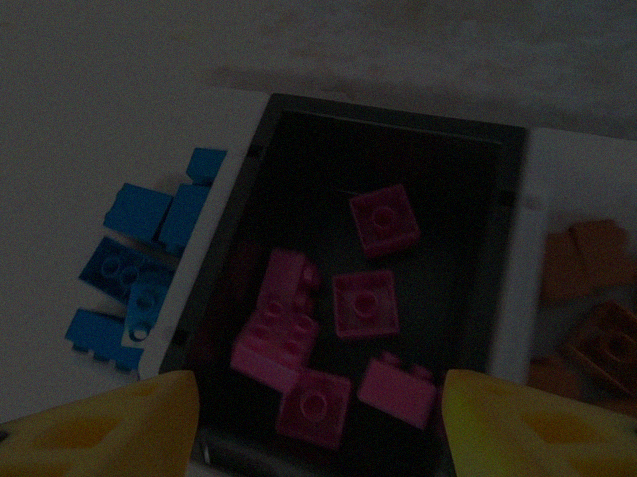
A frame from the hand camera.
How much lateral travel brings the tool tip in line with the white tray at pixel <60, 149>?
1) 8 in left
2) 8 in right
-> 1) 8 in left
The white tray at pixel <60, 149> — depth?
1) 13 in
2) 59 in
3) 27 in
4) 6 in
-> 1) 13 in
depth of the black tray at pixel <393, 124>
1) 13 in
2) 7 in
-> 2) 7 in
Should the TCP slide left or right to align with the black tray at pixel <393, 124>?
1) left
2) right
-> 2) right
